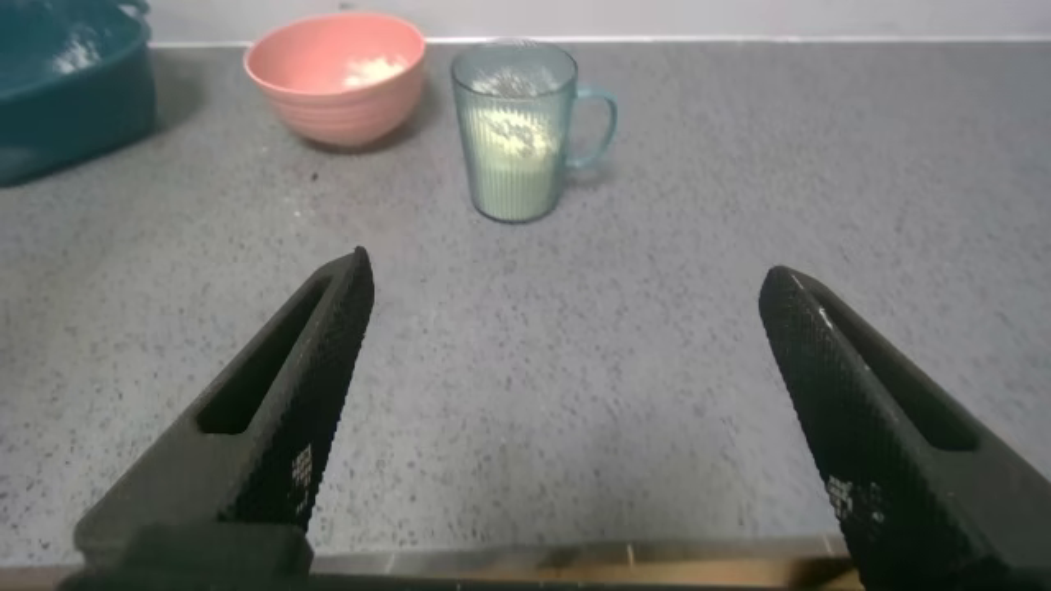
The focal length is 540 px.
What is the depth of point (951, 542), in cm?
6.5
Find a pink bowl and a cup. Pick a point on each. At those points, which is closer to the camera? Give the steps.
Pink bowl: at (337, 74), depth ≈ 50.7 cm
Cup: at (516, 127), depth ≈ 34.8 cm
Depths: 34.8 < 50.7
Closer to the camera: cup
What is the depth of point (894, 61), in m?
0.598
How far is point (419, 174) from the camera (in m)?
0.452
